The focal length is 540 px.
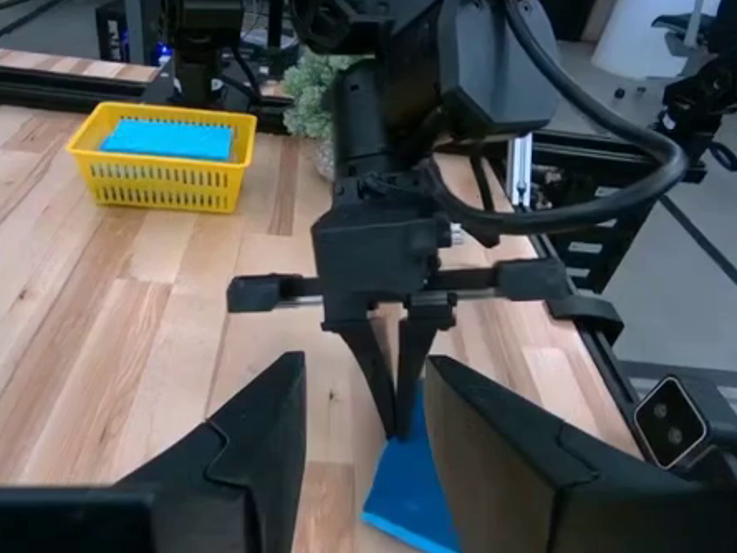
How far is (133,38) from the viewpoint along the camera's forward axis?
195.1 centimetres

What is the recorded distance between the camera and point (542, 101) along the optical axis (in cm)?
25.0

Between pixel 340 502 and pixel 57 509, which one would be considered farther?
pixel 340 502

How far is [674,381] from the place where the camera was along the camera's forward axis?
1.141 ft

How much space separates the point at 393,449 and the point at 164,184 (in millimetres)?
315

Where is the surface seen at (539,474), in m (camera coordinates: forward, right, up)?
(0.063, 0.020, -0.023)

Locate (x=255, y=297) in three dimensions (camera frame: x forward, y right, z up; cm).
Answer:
(30.8, -6.6, -1.2)

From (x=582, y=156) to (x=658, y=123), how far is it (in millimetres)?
131

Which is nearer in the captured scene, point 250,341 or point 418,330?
point 418,330

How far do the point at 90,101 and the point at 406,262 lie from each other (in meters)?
0.57

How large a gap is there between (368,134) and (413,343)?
11.7 centimetres

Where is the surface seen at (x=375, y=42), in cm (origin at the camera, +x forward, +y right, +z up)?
(28.4, 0.3, 12.3)

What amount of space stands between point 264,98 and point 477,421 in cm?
67.4

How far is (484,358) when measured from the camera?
1.348 feet

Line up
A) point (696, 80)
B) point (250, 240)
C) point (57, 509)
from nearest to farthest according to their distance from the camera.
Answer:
point (57, 509), point (250, 240), point (696, 80)

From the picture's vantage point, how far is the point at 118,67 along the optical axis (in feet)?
2.60

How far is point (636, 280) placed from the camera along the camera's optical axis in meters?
2.36

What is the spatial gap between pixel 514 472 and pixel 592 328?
16.78 inches

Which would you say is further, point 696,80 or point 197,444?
point 696,80

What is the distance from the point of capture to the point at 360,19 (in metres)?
0.28

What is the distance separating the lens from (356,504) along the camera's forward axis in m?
0.30

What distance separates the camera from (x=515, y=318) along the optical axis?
17.98 inches

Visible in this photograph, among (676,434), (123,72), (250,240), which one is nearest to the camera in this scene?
(676,434)
